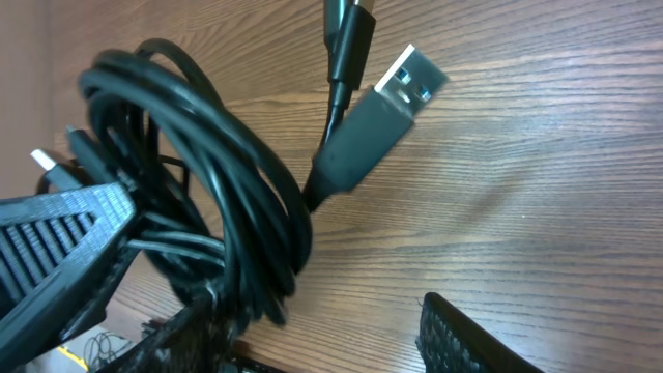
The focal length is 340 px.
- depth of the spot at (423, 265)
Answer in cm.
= 34.7
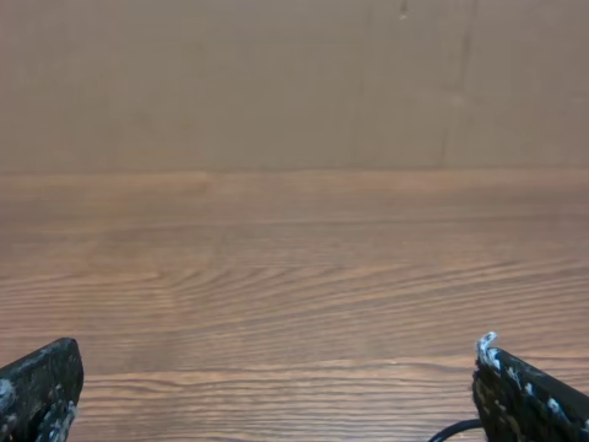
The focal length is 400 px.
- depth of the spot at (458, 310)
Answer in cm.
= 35.9
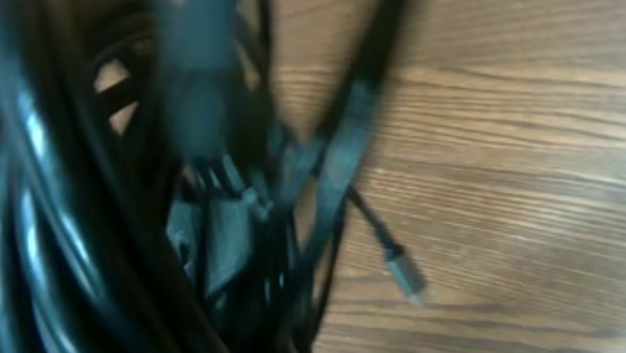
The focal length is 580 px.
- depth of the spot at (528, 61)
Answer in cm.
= 39.0
